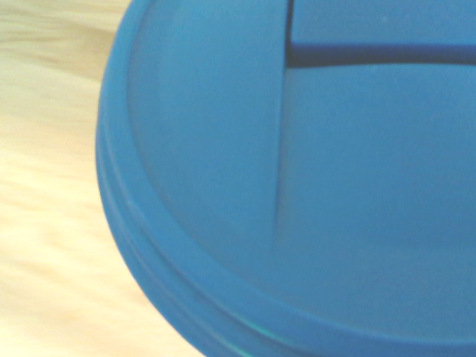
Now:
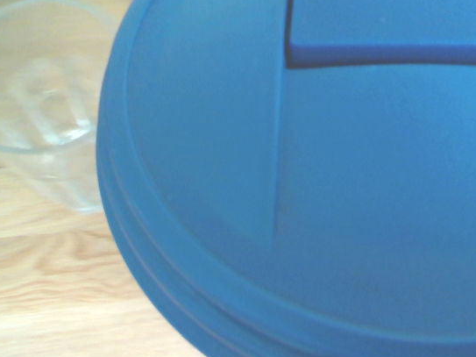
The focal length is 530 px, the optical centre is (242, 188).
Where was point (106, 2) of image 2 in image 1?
out of view
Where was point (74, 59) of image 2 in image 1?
out of view
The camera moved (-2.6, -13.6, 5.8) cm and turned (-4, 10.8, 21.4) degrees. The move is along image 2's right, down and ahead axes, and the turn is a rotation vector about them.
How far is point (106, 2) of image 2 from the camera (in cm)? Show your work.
In image 1: out of view, so can't triangulate
Depth by eye ≈ 44.4 cm
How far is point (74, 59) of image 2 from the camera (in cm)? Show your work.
In image 1: out of view, so can't triangulate
Depth by eye ≈ 41.4 cm
